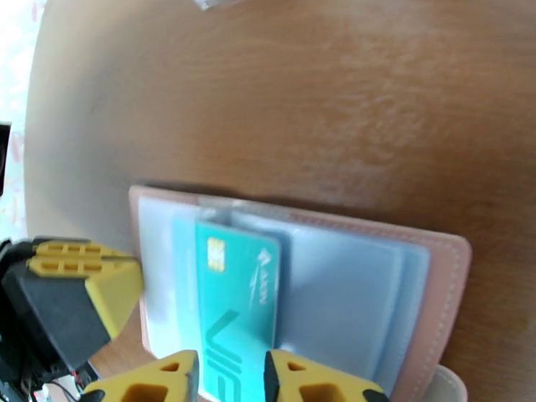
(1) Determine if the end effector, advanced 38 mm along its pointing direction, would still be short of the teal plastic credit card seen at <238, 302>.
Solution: No
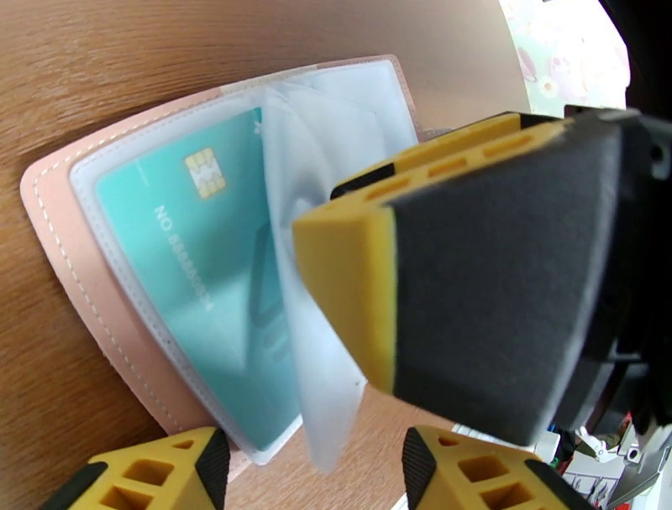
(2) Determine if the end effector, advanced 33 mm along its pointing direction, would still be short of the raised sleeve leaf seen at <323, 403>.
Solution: No
